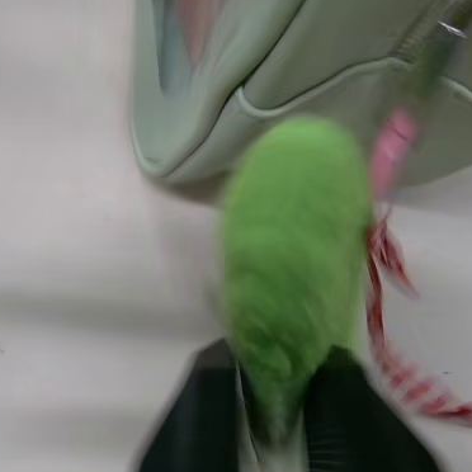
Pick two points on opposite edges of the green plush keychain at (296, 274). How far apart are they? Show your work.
Physical span ≈ 5.6 cm
Edge pixels: (296, 118), (296, 420)
Span in the image = 420 − 118 = 302 px
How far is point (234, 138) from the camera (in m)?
0.128
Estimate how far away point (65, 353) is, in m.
0.153
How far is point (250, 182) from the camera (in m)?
0.086
